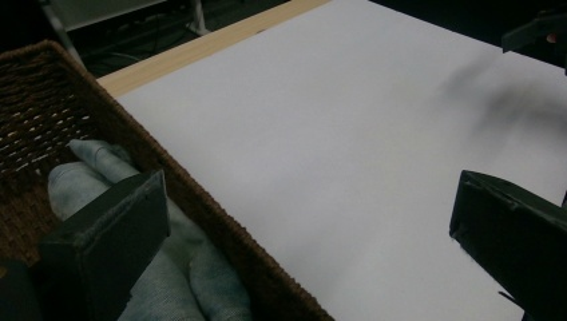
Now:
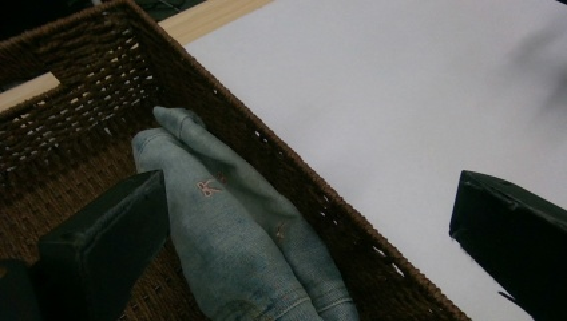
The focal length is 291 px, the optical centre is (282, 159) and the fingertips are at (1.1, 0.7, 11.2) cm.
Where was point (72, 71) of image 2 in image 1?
out of view
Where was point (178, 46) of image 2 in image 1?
[97, 85]
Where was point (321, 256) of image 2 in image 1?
[228, 282]
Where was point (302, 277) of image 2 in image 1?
[203, 305]
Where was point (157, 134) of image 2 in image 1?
[73, 167]
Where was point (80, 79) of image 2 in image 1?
[5, 119]
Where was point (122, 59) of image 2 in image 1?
[51, 99]
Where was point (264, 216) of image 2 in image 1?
[177, 244]
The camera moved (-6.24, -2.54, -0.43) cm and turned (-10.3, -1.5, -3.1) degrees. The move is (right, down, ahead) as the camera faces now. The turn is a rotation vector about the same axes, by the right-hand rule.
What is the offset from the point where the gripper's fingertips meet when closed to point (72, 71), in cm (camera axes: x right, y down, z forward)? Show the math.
Same point in image 1: out of view, so can't triangulate
Depth ≈ 26.1 cm
Right of the camera ≈ -19.0 cm
Down from the camera ≈ -8.0 cm
Offset = (right, down, depth) - fingertips = (-19.0, -8.0, 26.1) - (1.1, 0.7, 11.2) = (-20.1, -8.7, 14.9) cm
Is that point where the fingertips would close? no
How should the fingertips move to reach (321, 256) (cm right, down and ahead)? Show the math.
Same point in image 1: (228, 282)
Lens distortion: small
Without the rotation = (228, 282) rotated by (10.3, 1.5, 3.1) degrees = (234, 221)
Parallax in x = 234 - 321 = -87 px
Pixels from centre = 234 - 282 = -48 px
Depth = (focal length · move right - pixels from centre · move ahead) / parallax = (291 · (-6.24) - (-48) · (-0.43)) / (-87) = (-1815.84 - 20.64) / (-87) = -1836.48 / (-87) = 21.1 cm
Right of the camera = (x - centre x) · depth / focal length = (321 - 282) · 21.1 / 291 = 2.8 cm
Down from the camera = (y - centre y) · depth / focal length = (256 - 159) · 21.1 / 291 = 7.0 cm
Offset = (right, down, depth) - fingertips = (2.8, 7.0, 21.1) - (1.1, 0.7, 11.2) = (1.7, 6.3, 9.9) cm
Is that point where the fingertips would close? no
